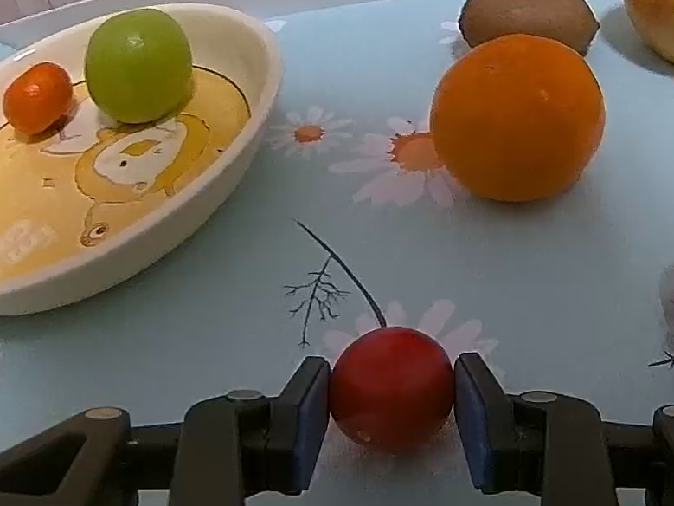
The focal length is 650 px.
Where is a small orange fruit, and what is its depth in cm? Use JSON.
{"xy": [36, 98], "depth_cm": 27.2}
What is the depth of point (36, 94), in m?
0.272
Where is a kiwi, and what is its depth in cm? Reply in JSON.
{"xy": [529, 14], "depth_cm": 27.1}
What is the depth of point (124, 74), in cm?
25.9
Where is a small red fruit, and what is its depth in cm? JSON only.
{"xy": [393, 386], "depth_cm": 14.3}
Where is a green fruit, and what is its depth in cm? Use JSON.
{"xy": [138, 66], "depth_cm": 26.1}
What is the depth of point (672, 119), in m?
0.257
